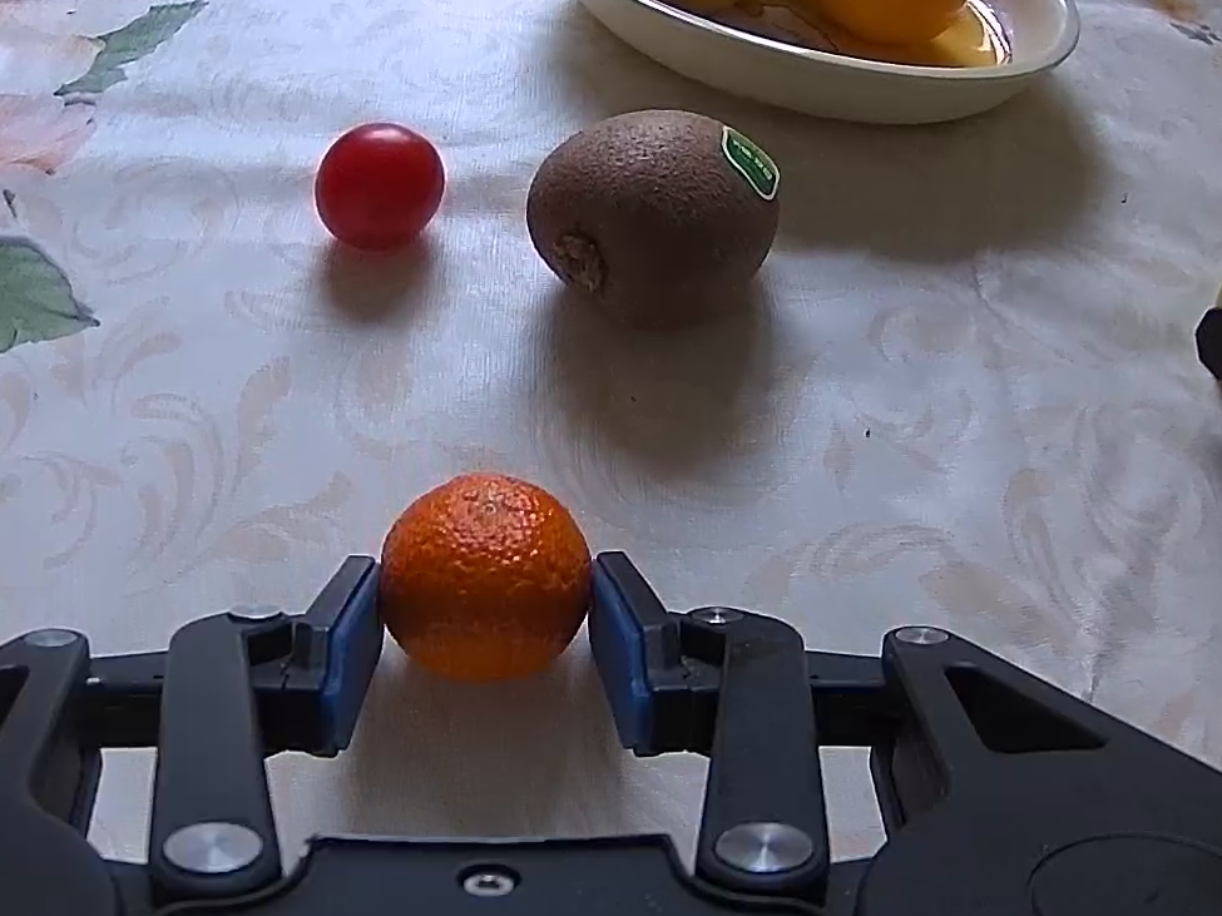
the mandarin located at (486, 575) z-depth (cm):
13.2
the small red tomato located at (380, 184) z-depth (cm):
21.6
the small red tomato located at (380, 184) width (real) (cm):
3.2
